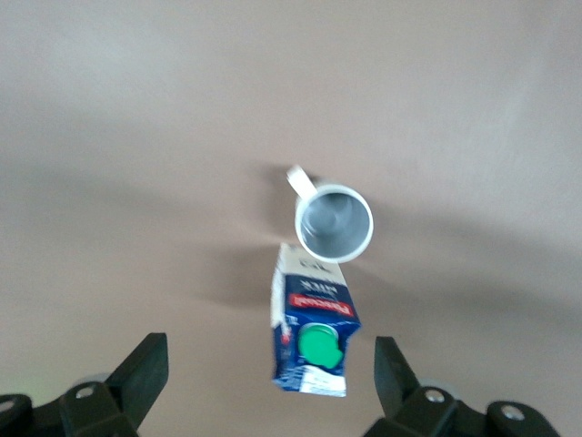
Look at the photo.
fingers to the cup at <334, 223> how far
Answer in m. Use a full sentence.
From the fingertips, the distance to the cup at <334, 223> comes to 0.324m.
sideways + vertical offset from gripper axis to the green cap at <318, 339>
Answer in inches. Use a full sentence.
The in-plane displacement from the gripper axis to the green cap at <318, 339> amounts to 1.2in to the right and 1.9in down.
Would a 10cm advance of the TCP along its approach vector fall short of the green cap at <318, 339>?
yes
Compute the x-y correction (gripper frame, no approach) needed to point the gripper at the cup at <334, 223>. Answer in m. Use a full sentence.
The alignment correction needed for the cup at <334, 223> in gripper coordinates is 0.064m to the right and 0.033m up.
